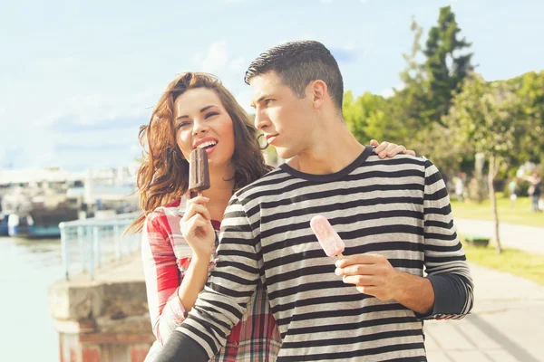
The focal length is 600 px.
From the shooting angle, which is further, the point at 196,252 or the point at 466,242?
the point at 466,242

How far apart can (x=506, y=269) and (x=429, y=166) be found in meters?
9.85

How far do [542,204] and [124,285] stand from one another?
2780cm

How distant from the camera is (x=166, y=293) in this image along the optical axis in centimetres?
241

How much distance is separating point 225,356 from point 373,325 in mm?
678

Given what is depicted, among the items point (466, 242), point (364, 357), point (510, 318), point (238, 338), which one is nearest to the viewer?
point (364, 357)

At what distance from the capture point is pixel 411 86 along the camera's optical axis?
5409 cm

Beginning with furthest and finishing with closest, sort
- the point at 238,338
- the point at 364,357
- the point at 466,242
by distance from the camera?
the point at 466,242, the point at 238,338, the point at 364,357

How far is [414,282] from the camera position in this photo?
1.93 meters

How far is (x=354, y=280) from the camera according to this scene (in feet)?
5.90

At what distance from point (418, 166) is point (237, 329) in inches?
37.1

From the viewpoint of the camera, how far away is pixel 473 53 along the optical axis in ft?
171

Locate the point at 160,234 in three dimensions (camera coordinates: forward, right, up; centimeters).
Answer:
(251, -47, -23)

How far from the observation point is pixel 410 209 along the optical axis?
6.68 ft

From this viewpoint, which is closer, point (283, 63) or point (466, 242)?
point (283, 63)

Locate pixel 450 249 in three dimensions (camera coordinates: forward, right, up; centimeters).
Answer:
(206, 62, -24)

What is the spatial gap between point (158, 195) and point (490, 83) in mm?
16630

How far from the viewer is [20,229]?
6469cm

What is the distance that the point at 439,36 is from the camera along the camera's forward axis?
5262 centimetres

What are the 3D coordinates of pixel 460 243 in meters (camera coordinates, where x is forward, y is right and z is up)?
(2.12, 0.67, -0.22)

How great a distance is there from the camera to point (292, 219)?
2.07m

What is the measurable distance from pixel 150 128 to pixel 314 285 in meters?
1.28

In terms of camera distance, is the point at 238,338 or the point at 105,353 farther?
the point at 105,353
